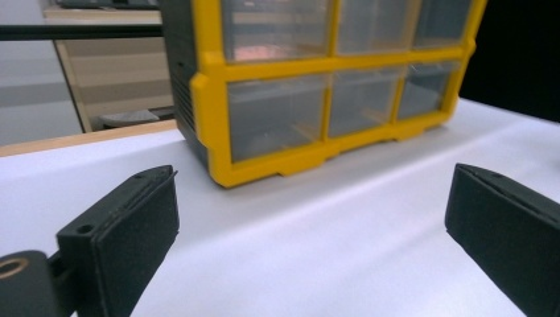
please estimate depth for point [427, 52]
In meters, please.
That's 0.367 m.
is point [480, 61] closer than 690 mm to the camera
No.
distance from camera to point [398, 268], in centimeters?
21.0 cm, roughly.
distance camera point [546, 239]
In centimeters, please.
Approximately 6.3 cm.
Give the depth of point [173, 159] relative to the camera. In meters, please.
Point [173, 159] sits about 0.345 m away.
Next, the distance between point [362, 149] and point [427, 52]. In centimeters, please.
Estimated: 15.0 cm.
